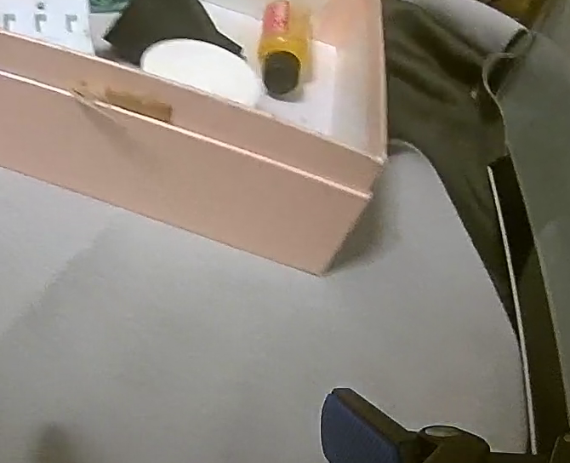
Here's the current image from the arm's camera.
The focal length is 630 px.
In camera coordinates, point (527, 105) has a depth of 342 millimeters.
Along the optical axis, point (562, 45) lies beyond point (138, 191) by 97 millimeters.
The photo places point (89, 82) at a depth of 202 millimeters.
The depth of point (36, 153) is 224 millimeters.
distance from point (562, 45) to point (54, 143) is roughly 279 millimeters
